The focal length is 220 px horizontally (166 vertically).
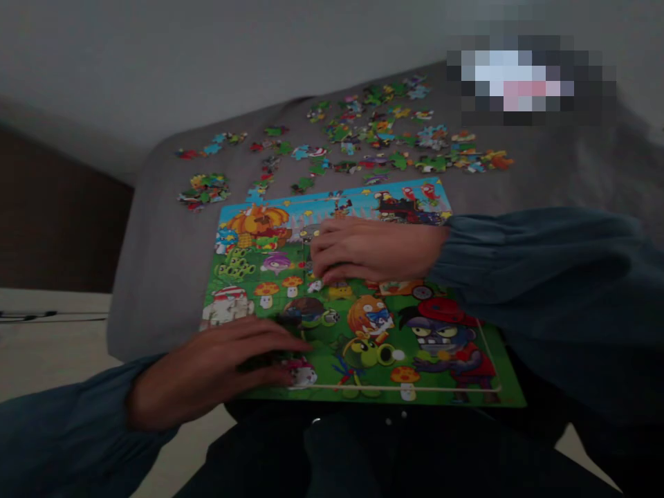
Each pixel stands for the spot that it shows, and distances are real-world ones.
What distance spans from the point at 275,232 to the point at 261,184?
0.112m

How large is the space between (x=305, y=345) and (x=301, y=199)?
23.4 cm

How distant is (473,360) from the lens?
18.8 centimetres

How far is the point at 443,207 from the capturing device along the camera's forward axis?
257 mm

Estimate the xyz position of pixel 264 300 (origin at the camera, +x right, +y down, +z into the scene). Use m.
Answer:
(-0.076, 0.078, 0.248)

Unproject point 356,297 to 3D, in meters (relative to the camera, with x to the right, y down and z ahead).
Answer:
(0.025, 0.067, 0.231)

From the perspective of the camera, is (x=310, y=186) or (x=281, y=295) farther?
(x=310, y=186)

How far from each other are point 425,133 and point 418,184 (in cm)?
10.6

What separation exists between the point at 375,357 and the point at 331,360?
4.1 centimetres

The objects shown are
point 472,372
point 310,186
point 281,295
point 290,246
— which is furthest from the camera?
point 310,186

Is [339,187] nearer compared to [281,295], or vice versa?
[281,295]

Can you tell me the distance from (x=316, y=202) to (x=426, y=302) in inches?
8.15

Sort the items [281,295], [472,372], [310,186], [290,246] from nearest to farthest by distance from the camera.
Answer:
[472,372] → [281,295] → [290,246] → [310,186]

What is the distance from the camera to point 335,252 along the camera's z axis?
0.590 feet

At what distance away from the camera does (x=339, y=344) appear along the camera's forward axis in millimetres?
215

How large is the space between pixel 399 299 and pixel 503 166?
0.244 metres

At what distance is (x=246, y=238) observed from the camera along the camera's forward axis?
0.293 meters

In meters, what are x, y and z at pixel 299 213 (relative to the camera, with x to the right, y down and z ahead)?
(-0.044, -0.063, 0.296)

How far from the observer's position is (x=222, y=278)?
10.70 inches

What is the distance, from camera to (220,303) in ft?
0.846

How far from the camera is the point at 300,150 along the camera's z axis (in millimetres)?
341

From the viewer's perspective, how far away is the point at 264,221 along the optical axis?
11.85 inches

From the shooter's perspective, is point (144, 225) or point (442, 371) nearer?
point (442, 371)
